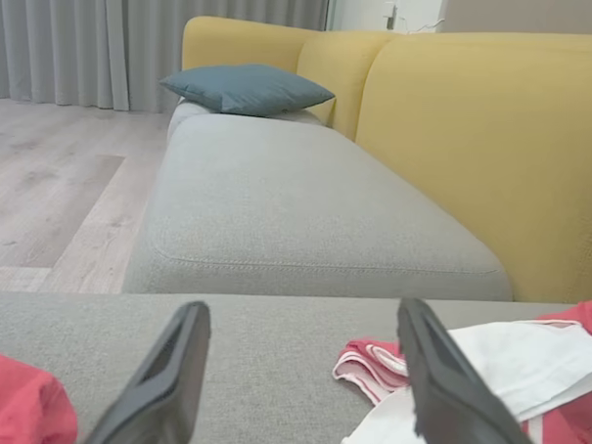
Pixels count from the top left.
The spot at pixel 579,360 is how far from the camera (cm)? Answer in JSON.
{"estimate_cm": 28.7}
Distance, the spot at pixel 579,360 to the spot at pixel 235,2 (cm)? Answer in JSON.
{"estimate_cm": 363.6}
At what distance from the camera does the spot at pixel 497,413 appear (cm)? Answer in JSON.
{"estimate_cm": 6.9}
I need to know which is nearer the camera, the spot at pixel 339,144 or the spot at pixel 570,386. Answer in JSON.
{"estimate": "spot at pixel 570,386"}
